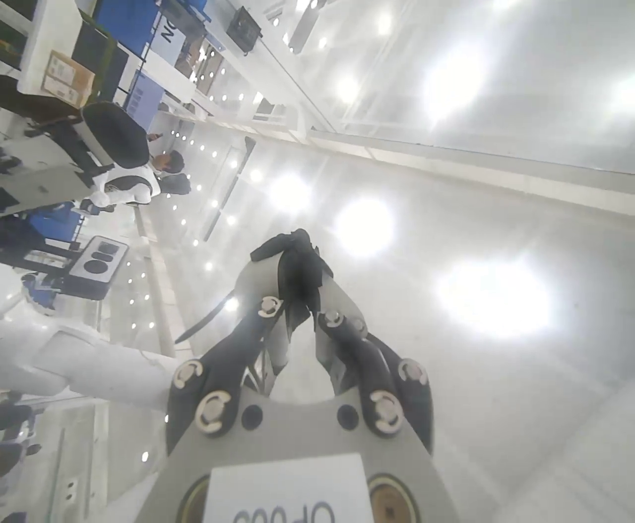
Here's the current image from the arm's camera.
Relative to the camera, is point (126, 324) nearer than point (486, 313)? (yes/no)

no

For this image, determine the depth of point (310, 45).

Roughly 562 centimeters.

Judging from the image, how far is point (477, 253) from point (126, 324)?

About 751 centimeters.

